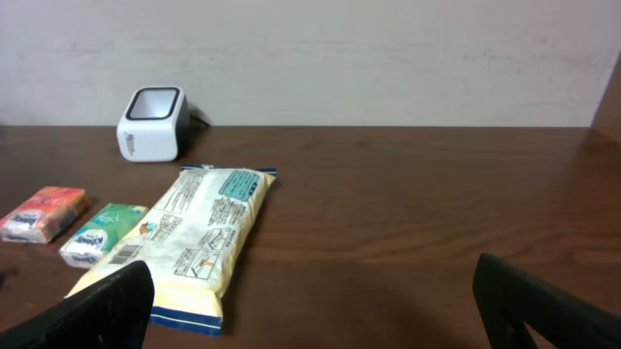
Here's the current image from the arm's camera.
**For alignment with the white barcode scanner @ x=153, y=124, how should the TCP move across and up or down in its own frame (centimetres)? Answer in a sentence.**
The sideways and vertical offset from the gripper's axis to the white barcode scanner @ x=153, y=124 is 23.1 cm to the left and 5.6 cm down.

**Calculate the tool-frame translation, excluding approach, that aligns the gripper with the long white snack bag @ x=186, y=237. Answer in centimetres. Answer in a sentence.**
The in-plane displacement from the gripper axis to the long white snack bag @ x=186, y=237 amounts to 11.4 cm to the left and 10.5 cm down.

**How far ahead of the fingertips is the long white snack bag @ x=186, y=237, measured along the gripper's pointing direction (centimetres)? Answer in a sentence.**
Ignoring sideways offset, the long white snack bag @ x=186, y=237 is ahead of the fingertips along the approach axis by 16.8 cm.

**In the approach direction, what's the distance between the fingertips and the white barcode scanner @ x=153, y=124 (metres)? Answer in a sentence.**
The white barcode scanner @ x=153, y=124 lies ahead of the gripper tips, along the gripper axis, by 0.380 m.

